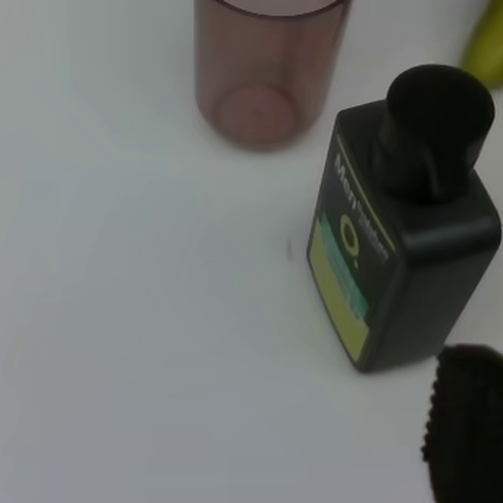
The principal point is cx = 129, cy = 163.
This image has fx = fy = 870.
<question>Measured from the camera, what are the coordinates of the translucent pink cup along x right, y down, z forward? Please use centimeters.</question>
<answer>(5.7, -5.2, 33.7)</answer>
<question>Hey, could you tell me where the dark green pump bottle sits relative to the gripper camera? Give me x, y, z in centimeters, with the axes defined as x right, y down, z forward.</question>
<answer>(8.4, 1.8, 27.0)</answer>
